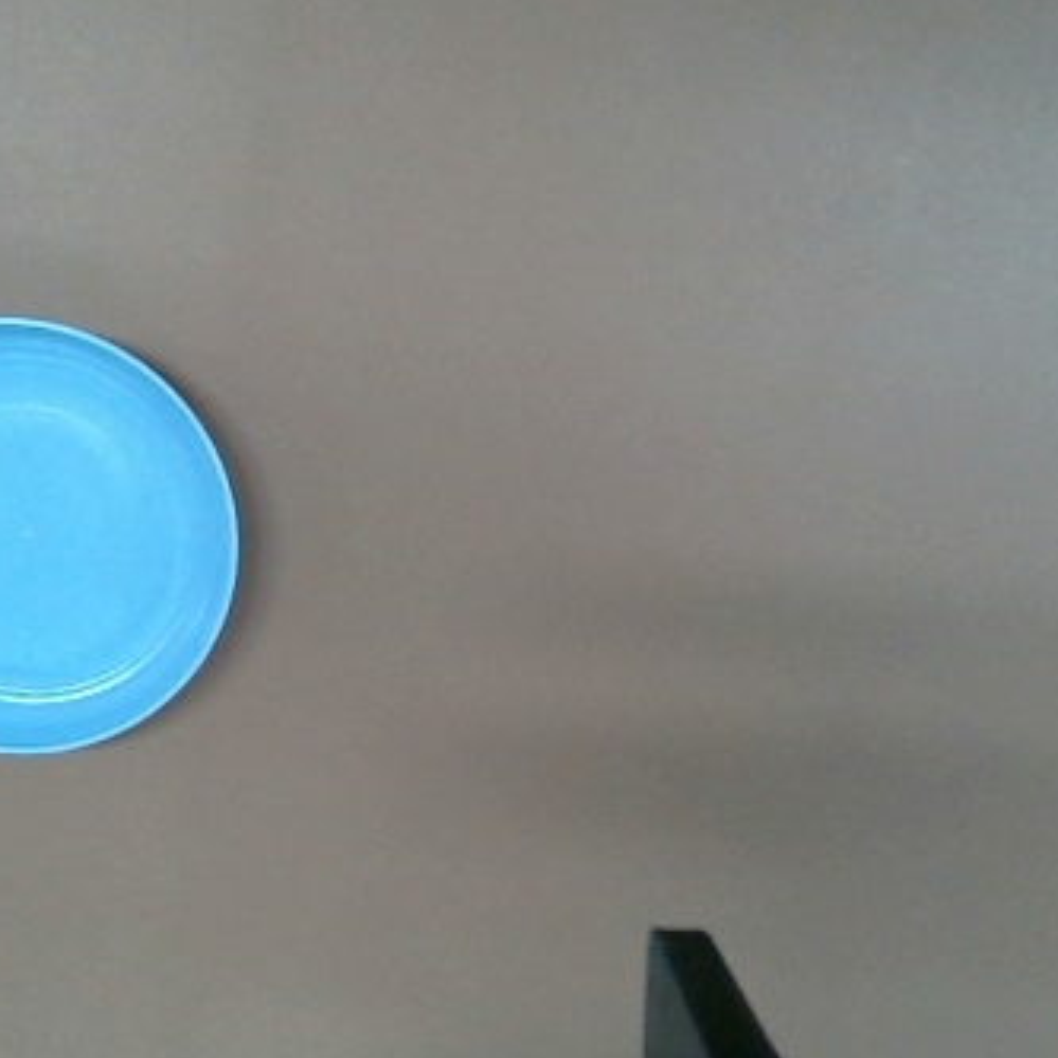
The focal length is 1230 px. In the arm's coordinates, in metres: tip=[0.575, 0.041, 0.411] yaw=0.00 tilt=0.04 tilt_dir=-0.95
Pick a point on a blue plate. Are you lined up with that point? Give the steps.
Blue plate: pixel (11, 506)
Going straight down, the gripper lands at: (323, 499)
Offset right in the picture ≈ -0.143 m
Offset up in the picture ≈ 0.000 m
Picture right, in the arm's axes = (cos(yaw), sin(yaw)) = (cos(0.00), sin(0.00)) = (1.000, 0.000)
Picture up, in the arm's axes = (-sin(yaw), cos(yaw)) = (0.000, 1.000)
Move = offset right · picture right + offset up · picture up = -0.143 · (1.000, 0.000) + 0.000 · (0.000, 1.000) = (-0.143, 0.000) m
Target = tip + move = (0.575, 0.041) + (-0.143, 0.000) = (0.432, 0.041) m
Length of the move = √((-0.143)² + 0.000²) = 0.143 m
Lined up (within 0.02 m)? 0.143 ≥ 0.02, so no
